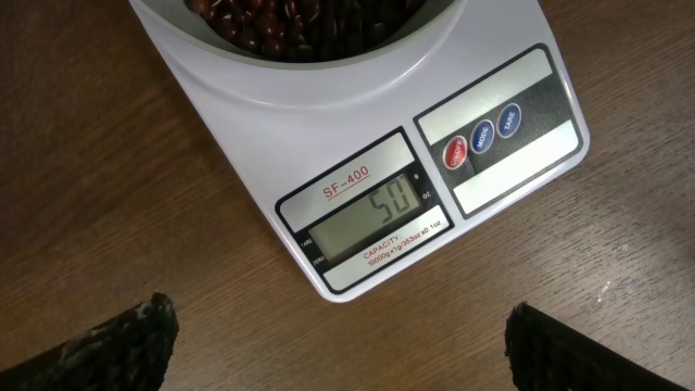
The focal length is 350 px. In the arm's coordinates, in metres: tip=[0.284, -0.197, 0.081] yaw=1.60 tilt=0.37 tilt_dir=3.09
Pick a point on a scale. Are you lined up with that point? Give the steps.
Scale: pixel (387, 144)
Spot straight below the gripper: (341, 253)
Error right in the image ~ 0.021 m
Error up in the image ~ 0.051 m
Image right, in the arm's axes = (cos(yaw), sin(yaw)) = (cos(1.60), sin(1.60)) = (-0.029, 1.000)
Image up, in the arm's axes = (-sin(yaw), cos(yaw)) = (-1.000, -0.029)
Move = error right * image right + error up * image up = 0.021 * (-0.029, 1.000) + 0.051 * (-1.000, -0.029) = (-0.052, 0.020) m
New position = tip + move = (0.284, -0.197) + (-0.052, 0.020) = (0.232, -0.177) m
Distance to move = sqrt((-0.052)**2 + 0.020**2) = 0.056 m
Lined up (within 0.02 m)? 0.056 >= 0.02, so no
